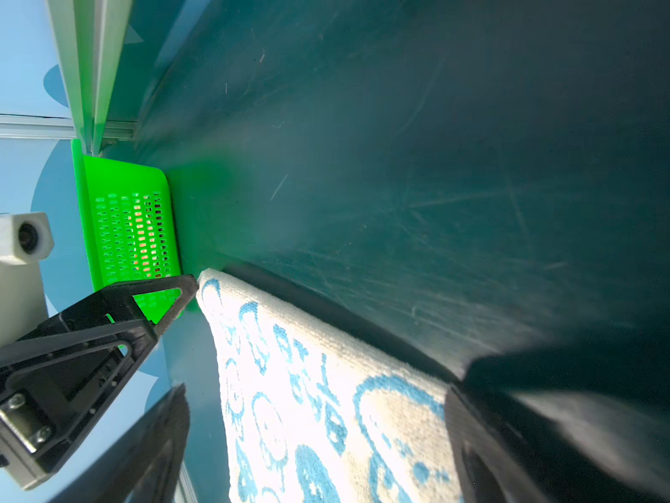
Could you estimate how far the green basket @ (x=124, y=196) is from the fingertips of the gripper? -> 349 mm
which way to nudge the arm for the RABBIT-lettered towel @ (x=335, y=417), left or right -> Right
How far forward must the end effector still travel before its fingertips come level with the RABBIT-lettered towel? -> 25 mm
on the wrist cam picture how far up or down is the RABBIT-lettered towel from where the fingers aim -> 45 mm down
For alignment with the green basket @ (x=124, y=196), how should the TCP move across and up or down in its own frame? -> 219 mm left; 25 mm down
